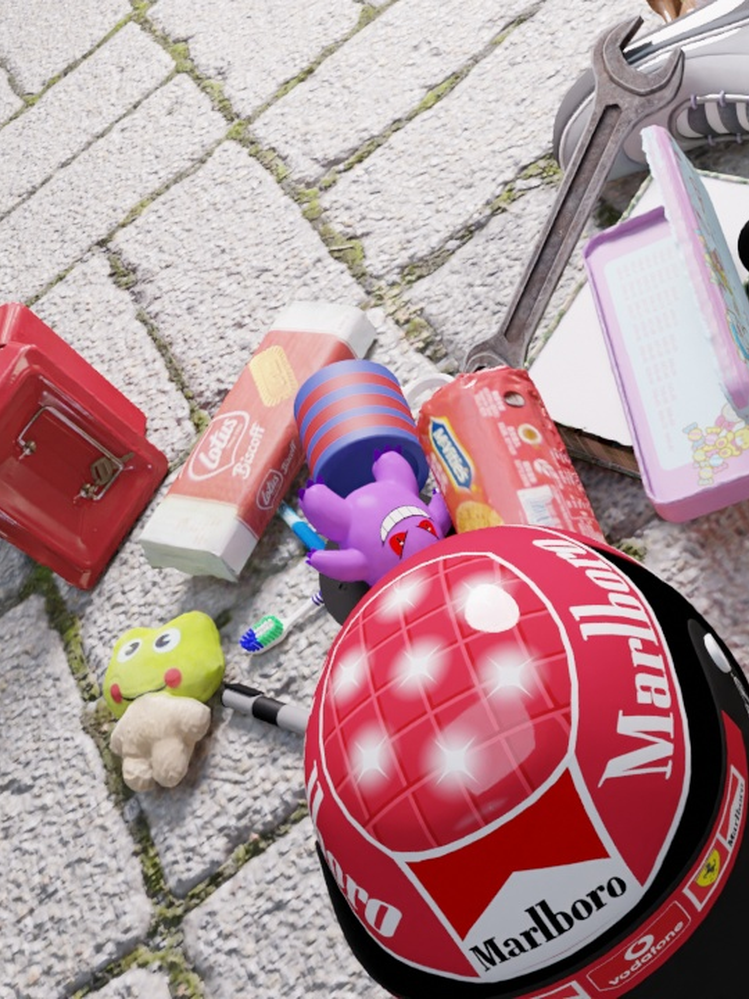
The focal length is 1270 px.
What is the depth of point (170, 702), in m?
0.792
